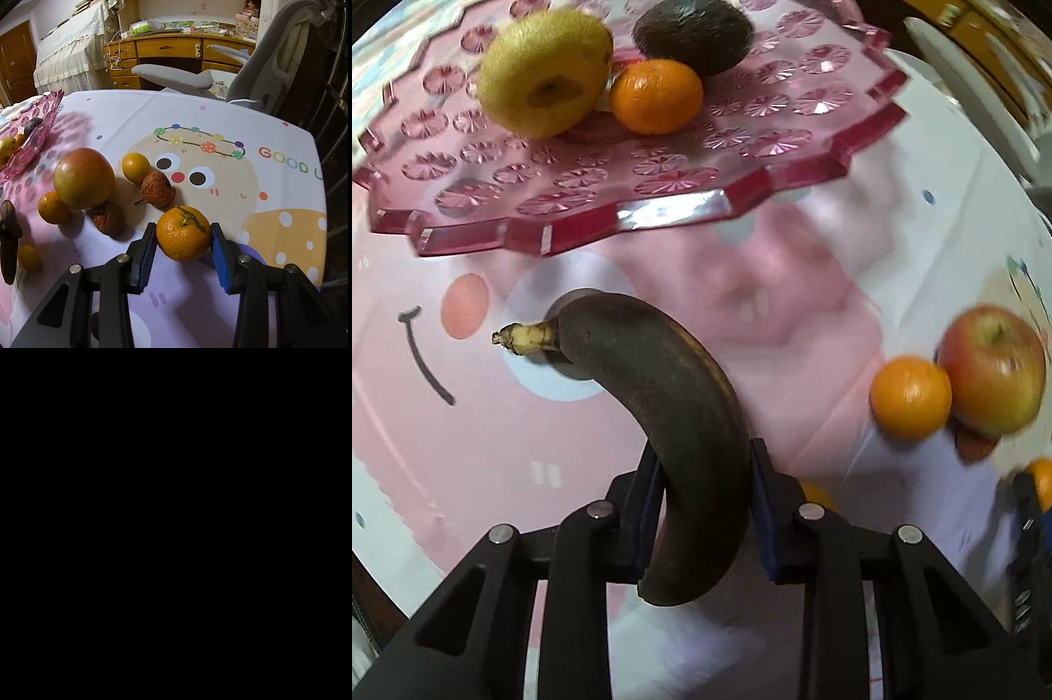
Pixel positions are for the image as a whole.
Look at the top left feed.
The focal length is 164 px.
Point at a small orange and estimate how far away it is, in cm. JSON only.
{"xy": [137, 166], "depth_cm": 15.9}
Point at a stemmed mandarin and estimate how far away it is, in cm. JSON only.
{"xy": [182, 233], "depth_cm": 9.9}
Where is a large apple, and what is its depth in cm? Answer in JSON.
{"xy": [84, 177], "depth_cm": 11.6}
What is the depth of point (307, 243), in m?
0.13
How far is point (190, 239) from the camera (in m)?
0.10
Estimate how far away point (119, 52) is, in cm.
87.6
